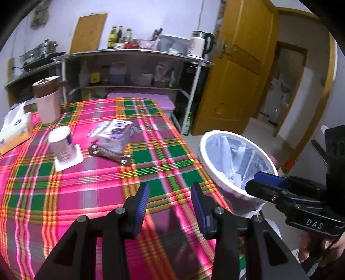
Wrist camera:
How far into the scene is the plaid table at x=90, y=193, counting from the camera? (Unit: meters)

0.169 meters

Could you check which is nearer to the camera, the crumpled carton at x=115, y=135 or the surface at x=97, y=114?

the crumpled carton at x=115, y=135

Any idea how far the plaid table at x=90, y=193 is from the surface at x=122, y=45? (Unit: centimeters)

107.0 centimeters

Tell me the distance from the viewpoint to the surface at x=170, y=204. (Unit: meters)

0.188 meters

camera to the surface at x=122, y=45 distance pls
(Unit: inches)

28.8 inches

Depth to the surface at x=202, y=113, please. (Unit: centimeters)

116.3 centimeters

